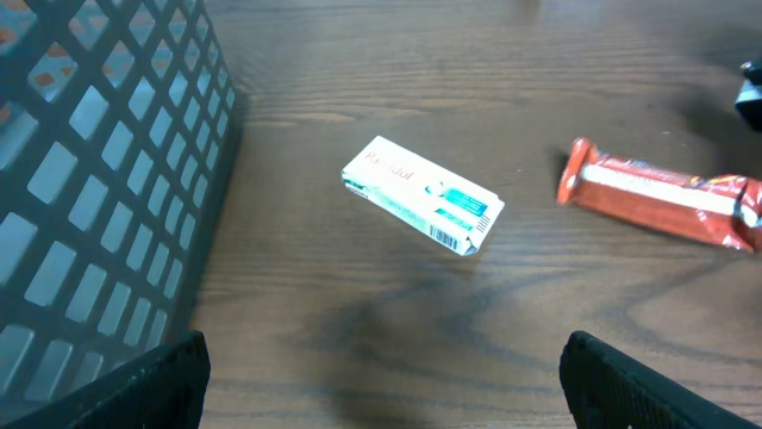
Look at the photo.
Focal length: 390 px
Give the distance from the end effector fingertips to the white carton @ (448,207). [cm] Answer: 21.5 cm
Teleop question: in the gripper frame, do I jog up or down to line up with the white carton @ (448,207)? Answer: down
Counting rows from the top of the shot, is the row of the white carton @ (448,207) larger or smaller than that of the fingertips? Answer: smaller
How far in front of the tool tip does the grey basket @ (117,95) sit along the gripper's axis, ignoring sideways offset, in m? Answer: 0.136 m
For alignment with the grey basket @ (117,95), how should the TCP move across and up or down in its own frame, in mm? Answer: left: 140 mm, up: 40 mm
